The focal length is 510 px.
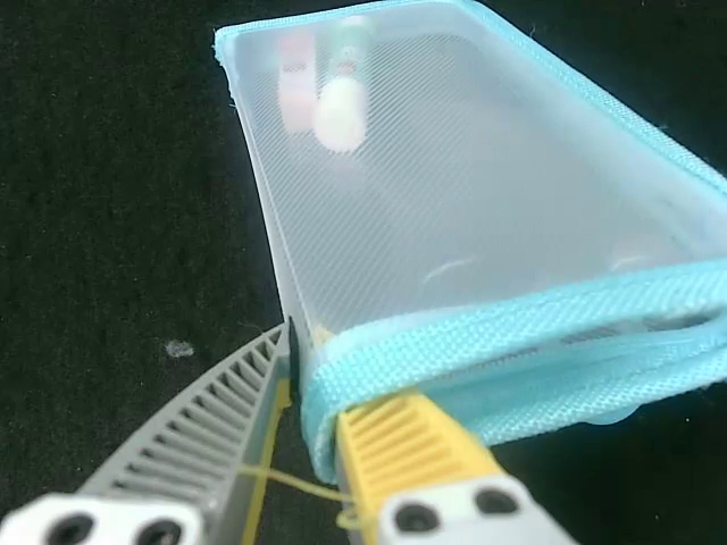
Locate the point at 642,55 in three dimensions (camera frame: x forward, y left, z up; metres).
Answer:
(0.293, -0.159, 0.125)

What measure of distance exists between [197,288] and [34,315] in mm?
92

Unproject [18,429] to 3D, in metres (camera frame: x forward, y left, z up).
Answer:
(0.266, 0.179, -0.080)

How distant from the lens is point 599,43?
29.8 centimetres

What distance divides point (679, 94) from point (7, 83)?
0.41 m

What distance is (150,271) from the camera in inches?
11.12

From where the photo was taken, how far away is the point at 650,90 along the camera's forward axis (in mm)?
286

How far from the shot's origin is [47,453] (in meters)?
0.26

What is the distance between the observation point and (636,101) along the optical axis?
0.933 feet

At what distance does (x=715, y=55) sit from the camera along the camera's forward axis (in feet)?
0.94

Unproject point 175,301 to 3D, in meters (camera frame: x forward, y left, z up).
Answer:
(0.276, 0.101, -0.014)

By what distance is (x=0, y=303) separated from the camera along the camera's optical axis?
0.28m

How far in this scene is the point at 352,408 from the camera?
0.349 ft

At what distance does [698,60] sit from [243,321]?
29.0 centimetres

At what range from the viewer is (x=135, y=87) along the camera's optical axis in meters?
0.32

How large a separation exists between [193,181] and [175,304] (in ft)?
0.24

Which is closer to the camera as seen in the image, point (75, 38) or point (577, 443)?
point (577, 443)

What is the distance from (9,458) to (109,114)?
0.20 metres

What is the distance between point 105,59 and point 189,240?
5.70 inches

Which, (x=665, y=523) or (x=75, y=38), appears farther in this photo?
(x=75, y=38)
